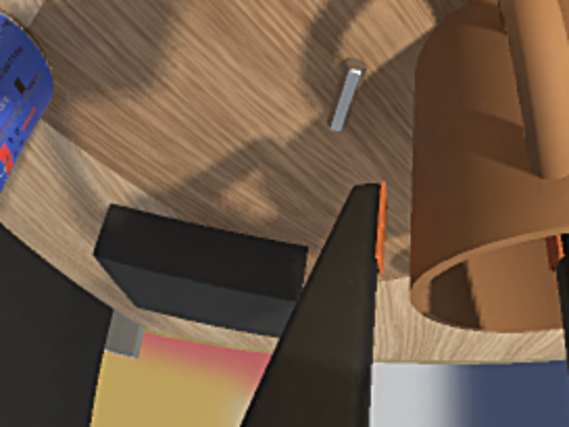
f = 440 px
Check whether the mug at (497, 178) lies at a greater depth than the box at (201, 271).
Options: No | Yes
Answer: No
Tell me the distance from the viewpoint to pixel (96, 323).
Options: 69 cm | 31 cm
Answer: 69 cm
Measure the box at (201, 271) to the mug at (497, 178), straight line.
Options: 22 cm | 11 cm
Answer: 22 cm
Which of pixel (65, 57) or pixel (447, 11) is the shorter distance from the camera?
Options: pixel (447, 11) | pixel (65, 57)
Answer: pixel (447, 11)
What is the depth value of pixel (163, 205)?
Options: 10 cm | 28 cm | 6 cm | 16 cm
Answer: 28 cm
